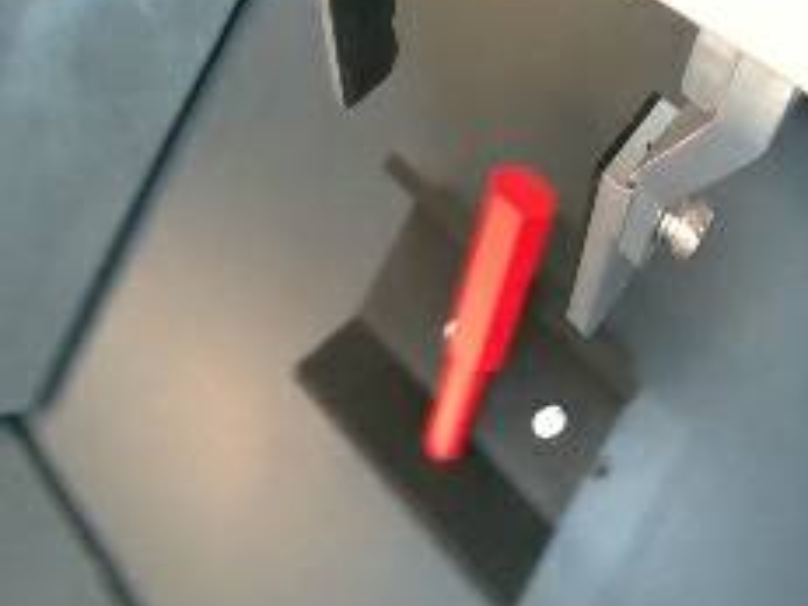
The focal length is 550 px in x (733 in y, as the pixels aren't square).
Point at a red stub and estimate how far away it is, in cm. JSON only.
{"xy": [519, 211], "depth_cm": 17.1}
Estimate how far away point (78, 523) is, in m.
0.313
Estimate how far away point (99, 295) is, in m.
0.325
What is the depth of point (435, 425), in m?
0.230
